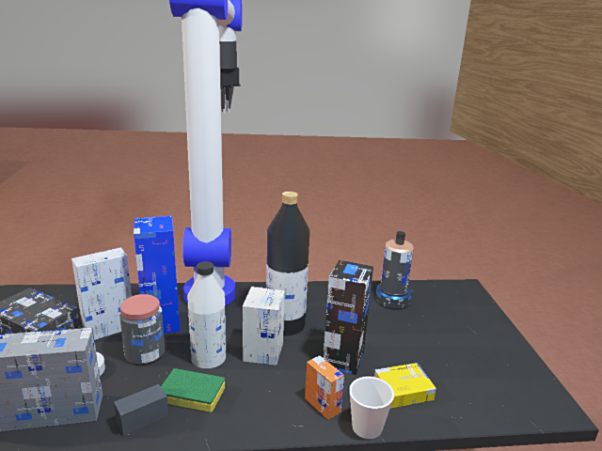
**Depth check: which is nearer the camera, the box at pixel (324, 387) or the bottle at pixel (289, 261)?**
The box.

**How much distance separates the camera from the surface at (499, 283) in cm?**
~260.4 cm.

**What's the range from the camera to the surface at (52, 300) in cm?**
~107.4 cm.

**Give the depth of the surface at (482, 349) relative to the camera. Answer in cm.**
~106.4 cm.

